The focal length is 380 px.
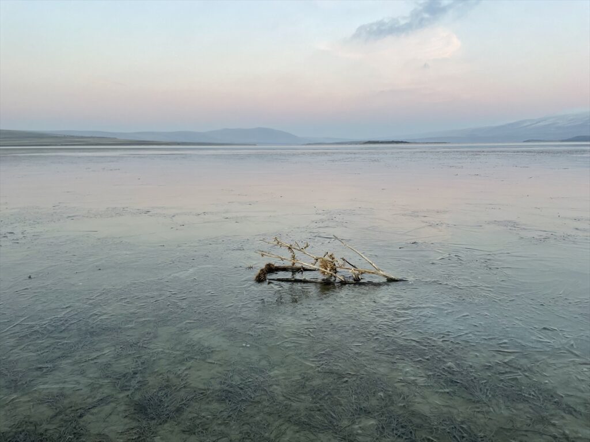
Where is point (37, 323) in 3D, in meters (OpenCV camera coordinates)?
(-3.47, 1.39, 5.15)

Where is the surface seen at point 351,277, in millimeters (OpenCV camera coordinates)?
(1043, 1032, 7027)

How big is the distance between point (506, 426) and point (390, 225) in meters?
7.64

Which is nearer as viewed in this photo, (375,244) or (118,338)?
(118,338)

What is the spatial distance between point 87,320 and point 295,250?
4.39 metres

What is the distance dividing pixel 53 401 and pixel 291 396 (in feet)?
7.56

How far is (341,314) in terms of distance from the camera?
18.1 ft

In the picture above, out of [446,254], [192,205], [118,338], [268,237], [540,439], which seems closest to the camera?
[540,439]

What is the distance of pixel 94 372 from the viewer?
416 cm

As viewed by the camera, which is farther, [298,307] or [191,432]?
[298,307]

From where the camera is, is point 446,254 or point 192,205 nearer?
point 446,254

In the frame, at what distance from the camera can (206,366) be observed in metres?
4.30

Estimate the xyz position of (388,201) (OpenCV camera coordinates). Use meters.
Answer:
(3.55, -0.74, 14.59)

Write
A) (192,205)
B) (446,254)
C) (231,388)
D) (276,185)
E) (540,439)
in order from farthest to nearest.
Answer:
(276,185)
(192,205)
(446,254)
(231,388)
(540,439)

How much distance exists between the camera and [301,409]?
359 cm

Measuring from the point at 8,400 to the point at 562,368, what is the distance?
5689 mm

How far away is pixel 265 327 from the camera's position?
5180 mm

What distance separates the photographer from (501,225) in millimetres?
10461

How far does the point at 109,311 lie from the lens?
5582mm

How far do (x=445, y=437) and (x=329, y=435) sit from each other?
983mm

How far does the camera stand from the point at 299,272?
24.6 feet

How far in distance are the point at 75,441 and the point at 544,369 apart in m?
4.68

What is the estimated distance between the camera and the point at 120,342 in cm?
477
